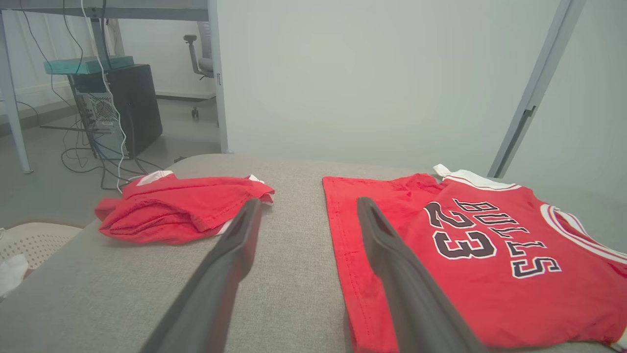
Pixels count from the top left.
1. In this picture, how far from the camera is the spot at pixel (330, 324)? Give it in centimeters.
22.9 centimeters
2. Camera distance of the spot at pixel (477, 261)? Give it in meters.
0.292 meters
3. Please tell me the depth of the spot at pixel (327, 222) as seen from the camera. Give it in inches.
13.5 inches
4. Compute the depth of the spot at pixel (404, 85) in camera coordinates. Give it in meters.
0.751 meters
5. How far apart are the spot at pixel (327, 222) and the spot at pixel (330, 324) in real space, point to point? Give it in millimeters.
140 millimeters
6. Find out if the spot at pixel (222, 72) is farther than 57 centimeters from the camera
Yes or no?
Yes
